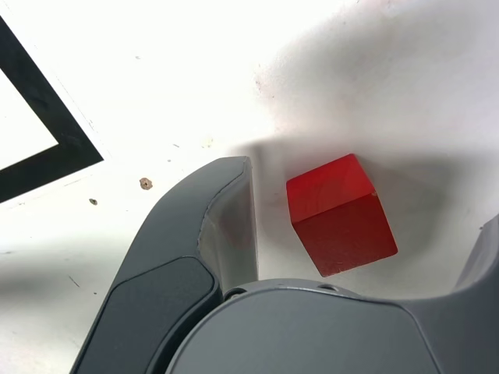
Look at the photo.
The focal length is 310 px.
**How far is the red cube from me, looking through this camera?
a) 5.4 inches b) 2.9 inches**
a)

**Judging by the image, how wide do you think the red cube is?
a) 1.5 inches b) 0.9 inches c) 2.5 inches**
a)

